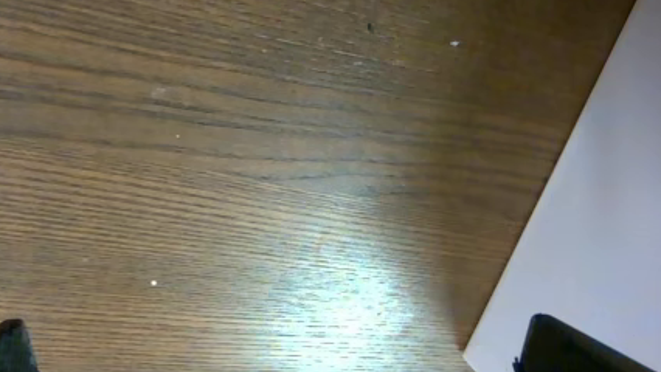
(1) I need to know which of point (540, 158) and point (56, 110) is farther from the camera.
Solution: Point (540, 158)
(2) Which has the lower depth value, point (557, 357) or point (149, 233)?
Solution: Point (557, 357)
(3) Tell me the distance from the viewpoint to point (44, 323). In centimetres, please.
Solution: 16.1 cm
(4) Give me the range from the camera to point (464, 357). In centimetres, please.
Solution: 24.2 cm
(5) what is distance between point (557, 357) and point (149, 233)
In centimetres, please.
Solution: 12.3 cm
